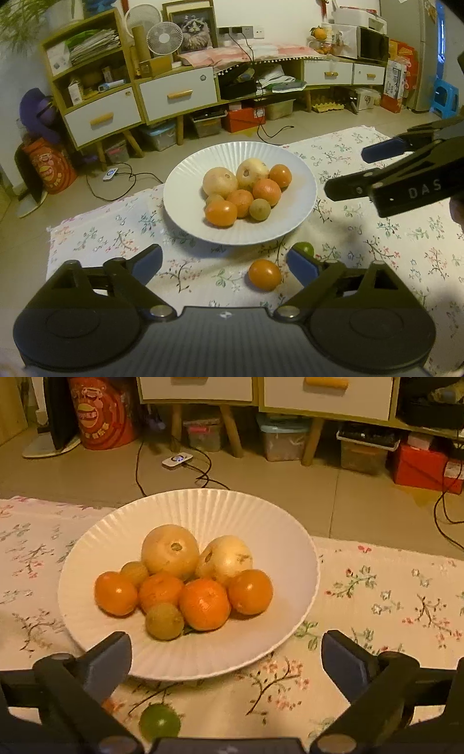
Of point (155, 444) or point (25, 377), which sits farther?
point (25, 377)

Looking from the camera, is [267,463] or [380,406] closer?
[380,406]

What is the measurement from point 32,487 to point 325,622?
1193mm

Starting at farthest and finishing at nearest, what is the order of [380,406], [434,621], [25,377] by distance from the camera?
[25,377] > [380,406] > [434,621]

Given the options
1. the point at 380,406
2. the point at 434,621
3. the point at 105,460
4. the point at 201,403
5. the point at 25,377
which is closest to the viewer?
the point at 434,621

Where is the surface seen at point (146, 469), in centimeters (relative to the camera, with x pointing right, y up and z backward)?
(-27.3, 30.7, -114.5)

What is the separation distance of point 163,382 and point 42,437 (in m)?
0.764

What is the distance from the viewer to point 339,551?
1.145ft

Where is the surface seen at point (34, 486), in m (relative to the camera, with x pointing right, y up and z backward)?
(-0.690, 0.271, -1.149)

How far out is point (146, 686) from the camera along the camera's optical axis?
25.8 centimetres

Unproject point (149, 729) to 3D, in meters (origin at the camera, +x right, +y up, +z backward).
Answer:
(-0.053, -0.106, -0.219)

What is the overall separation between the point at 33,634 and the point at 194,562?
0.153 m

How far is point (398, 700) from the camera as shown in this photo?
0.071m

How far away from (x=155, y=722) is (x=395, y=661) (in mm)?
174

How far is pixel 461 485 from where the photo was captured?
0.947 metres

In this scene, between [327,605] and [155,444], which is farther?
[155,444]

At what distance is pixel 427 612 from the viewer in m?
0.287

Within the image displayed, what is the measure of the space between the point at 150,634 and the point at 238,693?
7.9cm

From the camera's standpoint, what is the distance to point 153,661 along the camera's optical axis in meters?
0.236

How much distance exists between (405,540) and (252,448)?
1.961 ft

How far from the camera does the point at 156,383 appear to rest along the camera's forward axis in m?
1.029

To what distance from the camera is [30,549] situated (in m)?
0.374

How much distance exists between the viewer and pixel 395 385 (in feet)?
2.734
